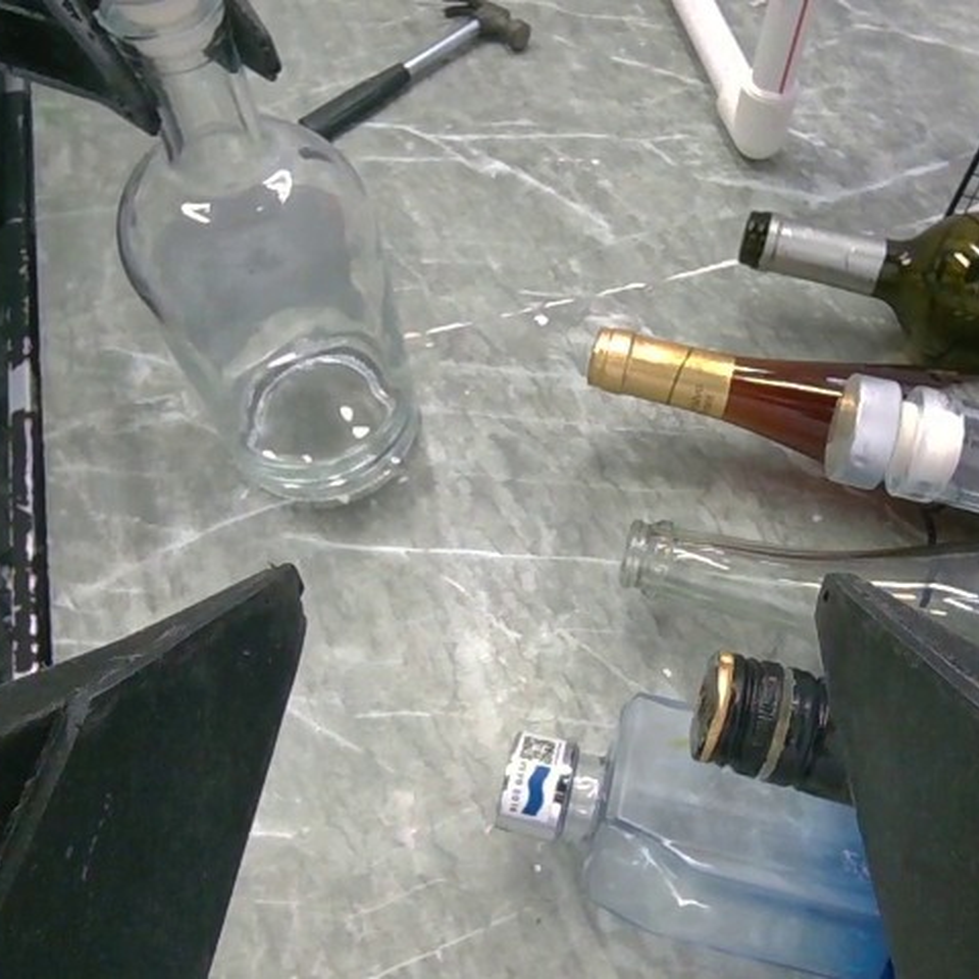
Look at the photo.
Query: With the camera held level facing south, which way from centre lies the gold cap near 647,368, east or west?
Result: West.
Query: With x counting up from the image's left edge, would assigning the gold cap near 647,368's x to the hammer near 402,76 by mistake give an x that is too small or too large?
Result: Too large.
